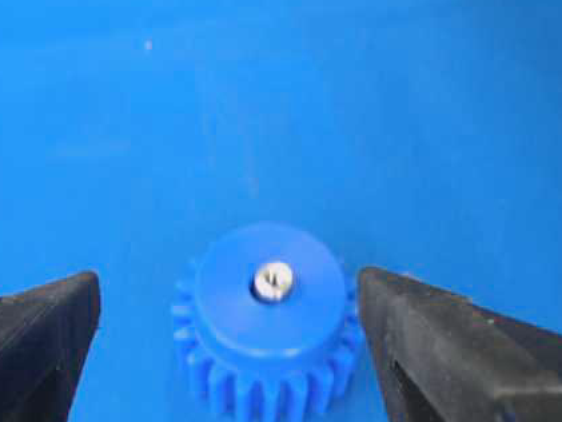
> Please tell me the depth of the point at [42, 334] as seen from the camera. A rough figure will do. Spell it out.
twelve centimetres
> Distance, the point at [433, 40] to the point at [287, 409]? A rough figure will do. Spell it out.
nineteen centimetres
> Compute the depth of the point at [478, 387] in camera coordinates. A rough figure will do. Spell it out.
ten centimetres
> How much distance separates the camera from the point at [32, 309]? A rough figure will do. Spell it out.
thirteen centimetres
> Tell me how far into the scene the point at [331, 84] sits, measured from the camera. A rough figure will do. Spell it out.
thirty-eight centimetres
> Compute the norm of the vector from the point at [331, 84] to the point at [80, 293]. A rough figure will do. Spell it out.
twenty-five centimetres
